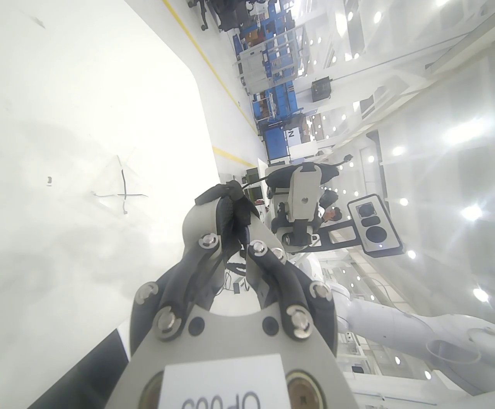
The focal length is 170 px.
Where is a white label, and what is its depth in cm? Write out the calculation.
Pixel: (251, 382)
Opposite edges: (163, 381), (285, 381)
Size in pixels = 285 - 163 = 122 px
Real size ≈ 3.4 cm
Depth = focal length * real size / size in pixels = 170 * 3.4 / 122 = 4.7 cm
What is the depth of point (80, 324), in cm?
21.2
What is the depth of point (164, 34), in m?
1.71
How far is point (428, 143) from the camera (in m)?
3.96
